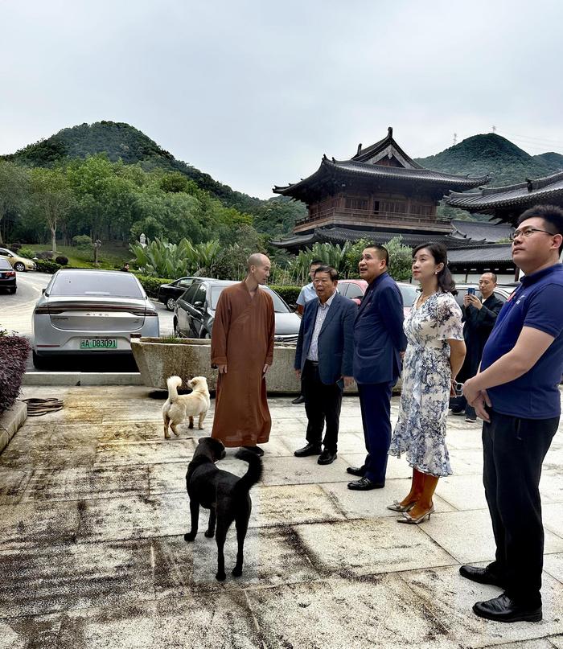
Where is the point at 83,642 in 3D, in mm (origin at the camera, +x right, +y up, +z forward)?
(-803, -1290, 1920)

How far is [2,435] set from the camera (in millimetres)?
3922

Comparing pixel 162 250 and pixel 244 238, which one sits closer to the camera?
pixel 162 250

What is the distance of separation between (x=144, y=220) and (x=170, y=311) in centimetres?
3372

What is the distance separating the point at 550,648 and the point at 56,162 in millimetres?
77977

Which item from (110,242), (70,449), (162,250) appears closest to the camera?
(70,449)

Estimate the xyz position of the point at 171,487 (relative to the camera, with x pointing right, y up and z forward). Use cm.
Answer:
(-78, -117, 339)

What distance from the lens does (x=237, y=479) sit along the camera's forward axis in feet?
7.89

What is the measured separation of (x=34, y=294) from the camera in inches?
844

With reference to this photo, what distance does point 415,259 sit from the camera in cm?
317

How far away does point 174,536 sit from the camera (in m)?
2.77

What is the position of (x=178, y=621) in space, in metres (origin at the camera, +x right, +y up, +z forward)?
(-0.45, -1.29, 2.06)

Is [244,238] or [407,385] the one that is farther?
[244,238]

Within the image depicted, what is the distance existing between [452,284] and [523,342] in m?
1.13

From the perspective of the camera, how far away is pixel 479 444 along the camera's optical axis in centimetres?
484

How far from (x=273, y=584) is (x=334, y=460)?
186cm

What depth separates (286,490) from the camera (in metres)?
3.48

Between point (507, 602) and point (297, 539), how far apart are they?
44.2 inches

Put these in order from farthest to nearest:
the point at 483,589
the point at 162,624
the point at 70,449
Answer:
the point at 70,449, the point at 483,589, the point at 162,624

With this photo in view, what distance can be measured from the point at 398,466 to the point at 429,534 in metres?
1.15

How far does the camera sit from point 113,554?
8.40ft

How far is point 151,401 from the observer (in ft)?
18.7

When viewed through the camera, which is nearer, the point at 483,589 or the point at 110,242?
the point at 483,589
